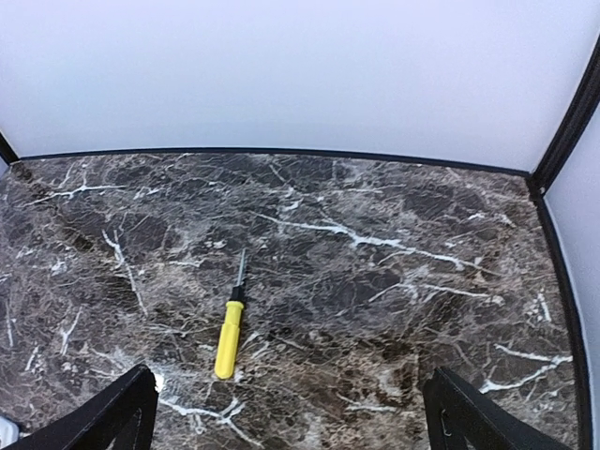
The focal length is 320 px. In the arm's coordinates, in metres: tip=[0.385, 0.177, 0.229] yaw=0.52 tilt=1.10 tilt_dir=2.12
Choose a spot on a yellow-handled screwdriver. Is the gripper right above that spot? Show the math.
Yellow-handled screwdriver: at (230, 330)
Where the gripper would land: (308, 420)
Offset right in the image ≈ -0.077 m
Offset up in the image ≈ 0.089 m
Image right, in the arm's axes = (cos(yaw), sin(yaw)) = (cos(0.52), sin(0.52)) = (0.868, 0.497)
Image up, in the arm's axes = (-sin(yaw), cos(yaw)) = (-0.497, 0.868)
Move = offset right × image right + offset up × image up = -0.077 × (0.868, 0.497) + 0.089 × (-0.497, 0.868) = (-0.111, 0.039) m
Goal = tip + move = (0.385, 0.177) + (-0.111, 0.039) = (0.274, 0.216) m
Length of the move = √((-0.111)² + 0.039²) = 0.118 m
Lined up (within 0.02 m)? 0.118 ≥ 0.02, so no
